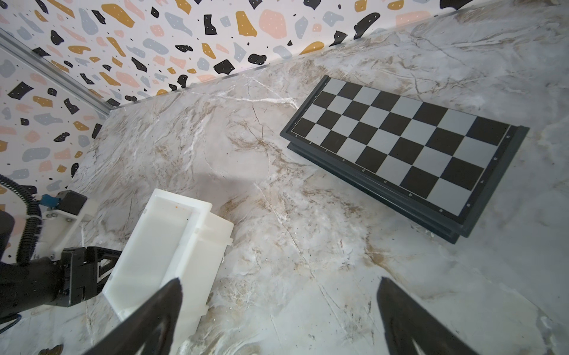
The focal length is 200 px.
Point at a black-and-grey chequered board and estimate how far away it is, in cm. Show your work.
Position in the image: (427, 147)
Opposite edges: (322, 89), (484, 173)
Apparent size = sqrt((484 - 322)**2 + (173 - 89)**2) = 182 px
True size ~ 22.3 cm
Depth = focal length * true size / apparent size = 200 * 22.3 / 182 = 24.5 cm
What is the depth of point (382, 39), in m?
0.368
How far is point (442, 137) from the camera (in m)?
0.225
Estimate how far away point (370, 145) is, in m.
0.253
